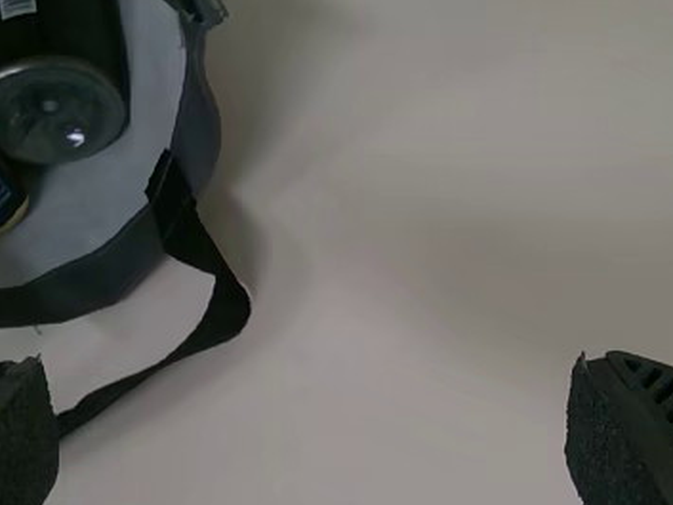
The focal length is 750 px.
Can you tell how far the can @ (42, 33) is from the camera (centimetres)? ~31.5cm.
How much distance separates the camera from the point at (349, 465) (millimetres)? ~254mm.
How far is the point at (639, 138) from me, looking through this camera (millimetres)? ~269mm.
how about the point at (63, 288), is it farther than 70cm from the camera No.
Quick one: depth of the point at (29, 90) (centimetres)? ~31.9cm.
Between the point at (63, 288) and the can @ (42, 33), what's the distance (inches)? ~4.1in.
